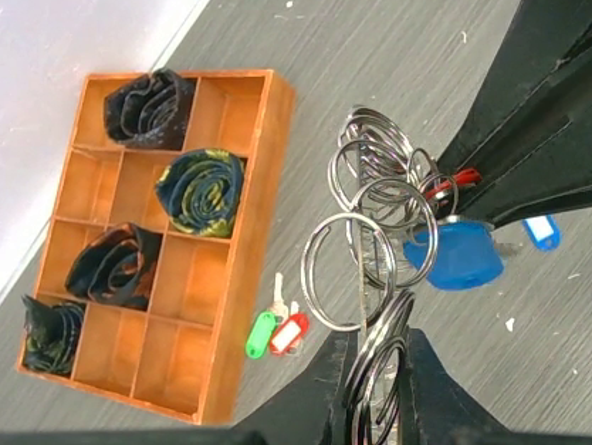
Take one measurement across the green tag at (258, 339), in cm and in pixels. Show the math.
Real size ≈ 5.0 cm
Edges: (250, 357), (271, 312)
Apparent size = √((271 - 250)² + (357 - 312)²) = 50 px
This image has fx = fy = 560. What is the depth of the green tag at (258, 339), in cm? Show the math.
Distance from the camera = focal length · real size / apparent size = 560 · 5.0 / 50 = 56.0 cm
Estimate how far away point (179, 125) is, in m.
0.57
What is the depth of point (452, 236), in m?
0.15
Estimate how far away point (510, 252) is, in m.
0.46
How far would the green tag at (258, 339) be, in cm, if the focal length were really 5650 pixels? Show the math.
Distance from the camera = focal length · real size / apparent size = 5650 · 5.0 / 50 = 565.0 cm
